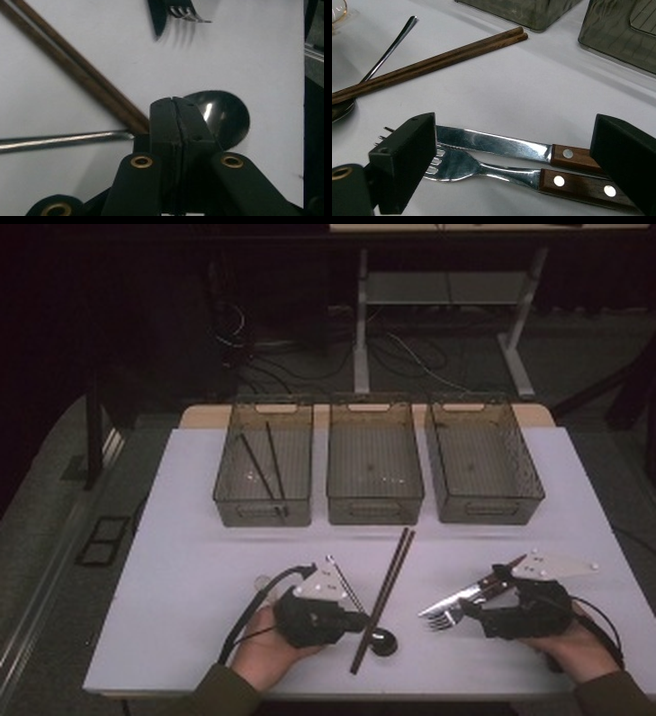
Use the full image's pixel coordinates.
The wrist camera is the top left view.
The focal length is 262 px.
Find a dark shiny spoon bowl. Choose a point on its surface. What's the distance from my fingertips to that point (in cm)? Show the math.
Where the fingertips would meet: at (170, 120), depth ≈ 11.4 cm
Dark shiny spoon bowl: at (220, 113), depth ≈ 12.1 cm
Forward = object depth − fingertip depth = 12.1 − 11.4 = 0.7 cm
Right of the fingertips ≈ 2.4 cm
Down from the fingertips ≈ -0.2 cm
Straight-line distance = √(forward² + right² + down²) = √(0.7² + 2.4² + (-0.2)²) = 2.5 cm
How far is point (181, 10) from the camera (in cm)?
20.0
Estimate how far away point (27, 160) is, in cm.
12.4
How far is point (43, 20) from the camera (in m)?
0.17
